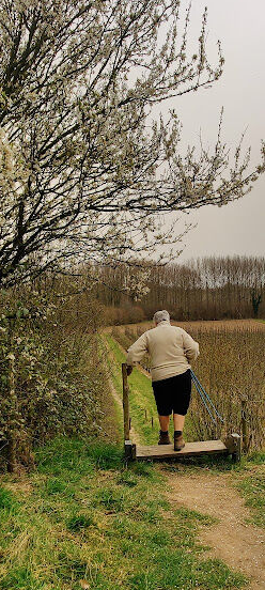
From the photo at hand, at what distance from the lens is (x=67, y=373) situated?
622cm

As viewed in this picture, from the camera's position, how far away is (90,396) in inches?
256

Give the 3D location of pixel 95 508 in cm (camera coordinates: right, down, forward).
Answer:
(-37, 213, 398)

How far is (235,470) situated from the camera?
548 cm

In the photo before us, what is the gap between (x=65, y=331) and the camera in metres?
8.74

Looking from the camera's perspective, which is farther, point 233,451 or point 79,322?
point 79,322

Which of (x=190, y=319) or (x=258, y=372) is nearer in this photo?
(x=258, y=372)

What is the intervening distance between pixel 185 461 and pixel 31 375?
2.79 metres

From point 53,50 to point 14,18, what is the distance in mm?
440

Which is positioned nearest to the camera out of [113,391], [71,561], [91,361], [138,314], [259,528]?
[71,561]

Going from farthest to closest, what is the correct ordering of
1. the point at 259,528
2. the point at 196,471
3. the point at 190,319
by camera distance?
the point at 190,319, the point at 196,471, the point at 259,528

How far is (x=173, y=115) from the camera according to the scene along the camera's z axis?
5.28 m

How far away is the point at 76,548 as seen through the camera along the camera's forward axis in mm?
3061

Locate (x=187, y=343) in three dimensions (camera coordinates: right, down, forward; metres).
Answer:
(0.78, 0.70, 5.81)

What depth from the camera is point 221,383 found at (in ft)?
37.1

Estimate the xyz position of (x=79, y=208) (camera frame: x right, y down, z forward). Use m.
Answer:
(-0.60, -0.96, 4.91)

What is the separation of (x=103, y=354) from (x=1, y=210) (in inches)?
427

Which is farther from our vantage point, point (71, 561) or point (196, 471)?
point (196, 471)

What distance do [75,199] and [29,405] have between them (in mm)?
2463

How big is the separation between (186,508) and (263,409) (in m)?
3.89

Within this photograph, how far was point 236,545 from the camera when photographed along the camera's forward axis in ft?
11.4

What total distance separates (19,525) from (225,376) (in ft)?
28.9

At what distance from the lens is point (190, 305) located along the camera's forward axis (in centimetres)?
4756
